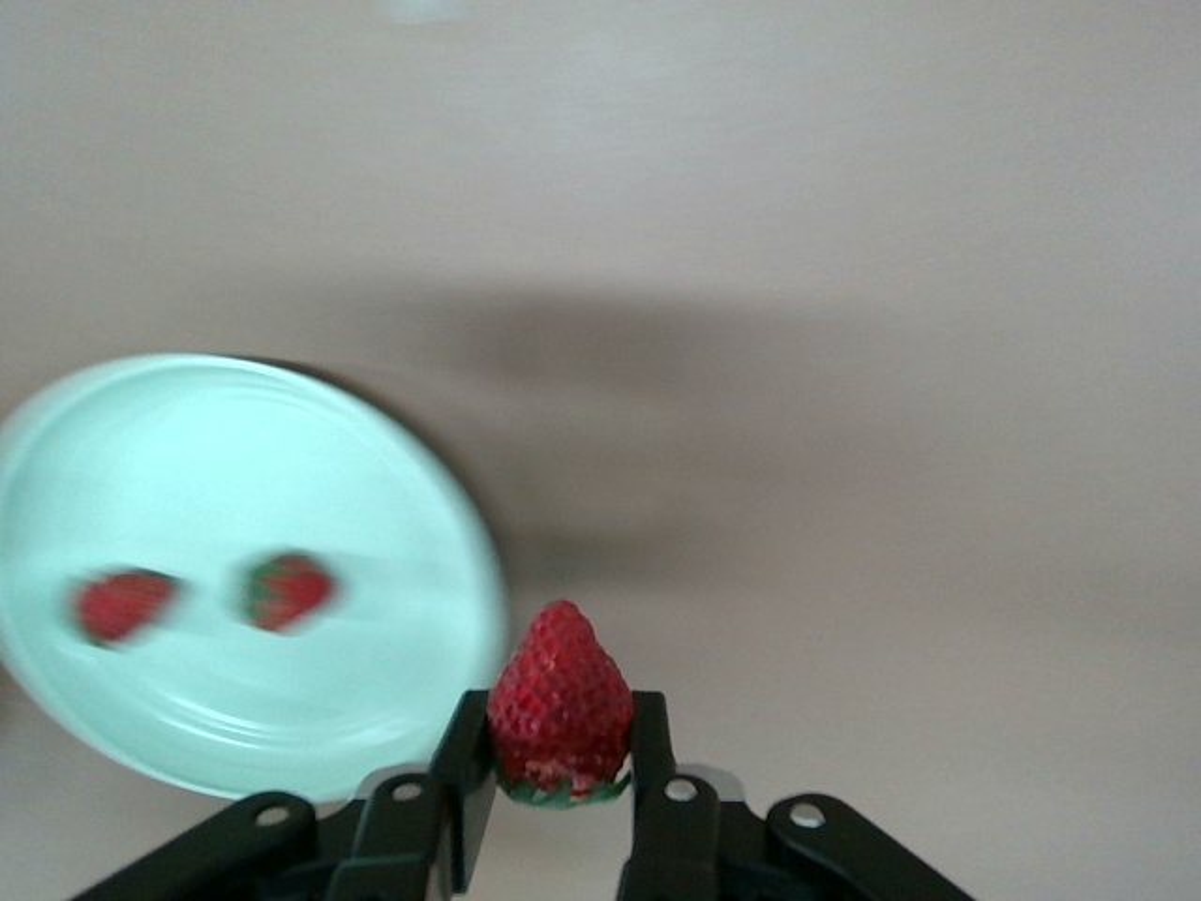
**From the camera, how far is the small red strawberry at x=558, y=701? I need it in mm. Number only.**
143

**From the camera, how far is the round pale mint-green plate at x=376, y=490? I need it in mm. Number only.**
288

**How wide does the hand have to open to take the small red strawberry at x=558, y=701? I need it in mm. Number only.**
29

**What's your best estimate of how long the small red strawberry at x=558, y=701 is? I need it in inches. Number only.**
1.7

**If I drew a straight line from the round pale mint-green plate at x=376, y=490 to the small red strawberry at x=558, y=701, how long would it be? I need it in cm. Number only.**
17.1

